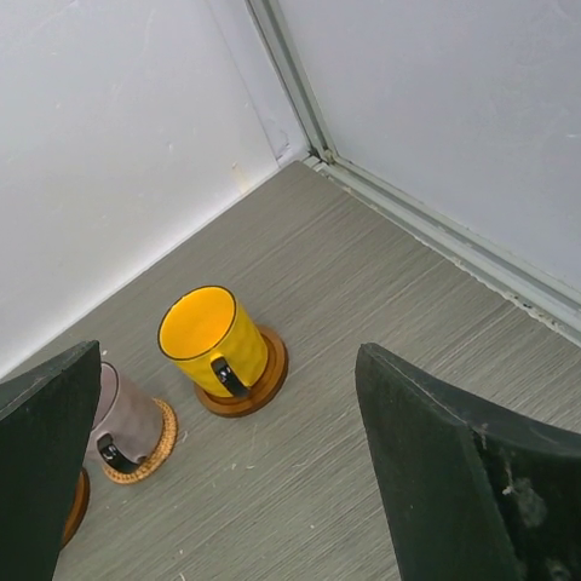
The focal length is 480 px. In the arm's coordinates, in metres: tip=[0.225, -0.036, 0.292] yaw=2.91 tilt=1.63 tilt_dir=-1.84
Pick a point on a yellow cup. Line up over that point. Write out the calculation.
Yellow cup: pixel (224, 351)
Spot straight below the gripper: (419, 568)
Error right in the picture ≈ -0.110 m
Error up in the picture ≈ 0.172 m
Picture right, in the arm's axes = (cos(yaw), sin(yaw)) = (cos(2.91), sin(2.91)) = (-0.973, 0.230)
Picture up, in the arm's axes = (-sin(yaw), cos(yaw)) = (-0.230, -0.973)
Move = error right × picture right + error up × picture up = -0.110 × (-0.973, 0.230) + 0.172 × (-0.230, -0.973) = (0.067, -0.193) m
Target = tip + move = (0.225, -0.036) + (0.067, -0.193) = (0.292, -0.229) m
Distance to move = √(0.067² + (-0.193)²) = 0.204 m
Lined up already (within 0.02 m)? 0.204 ≥ 0.02, so no
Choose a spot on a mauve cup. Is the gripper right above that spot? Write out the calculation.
Mauve cup: pixel (127, 424)
Spot straight below the gripper: (419, 568)
Error right in the picture ≈ -0.224 m
Error up in the picture ≈ 0.136 m
Picture right, in the arm's axes = (cos(yaw), sin(yaw)) = (cos(2.91), sin(2.91)) = (-0.973, 0.230)
Picture up, in the arm's axes = (-sin(yaw), cos(yaw)) = (-0.230, -0.973)
Move = error right × picture right + error up × picture up = -0.224 × (-0.973, 0.230) + 0.136 × (-0.230, -0.973) = (0.187, -0.184) m
Target = tip + move = (0.225, -0.036) + (0.187, -0.184) = (0.412, -0.220) m
Distance to move = √(0.187² + (-0.184)²) = 0.262 m
Lined up (within 0.02 m)? 0.262 ≥ 0.02, so no
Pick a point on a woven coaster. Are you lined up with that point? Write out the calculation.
Woven coaster: pixel (162, 450)
Spot straight below the gripper: (419, 568)
Error right in the picture ≈ -0.225 m
Error up in the picture ≈ 0.135 m
Picture right, in the arm's axes = (cos(yaw), sin(yaw)) = (cos(2.91), sin(2.91)) = (-0.973, 0.230)
Picture up, in the arm's axes = (-sin(yaw), cos(yaw)) = (-0.230, -0.973)
Move = error right × picture right + error up × picture up = -0.225 × (-0.973, 0.230) + 0.135 × (-0.230, -0.973) = (0.188, -0.183) m
Target = tip + move = (0.225, -0.036) + (0.188, -0.183) = (0.413, -0.219) m
Distance to move = √(0.188² + (-0.183)²) = 0.262 m
Lined up (within 0.02 m)? 0.262 ≥ 0.02, so no
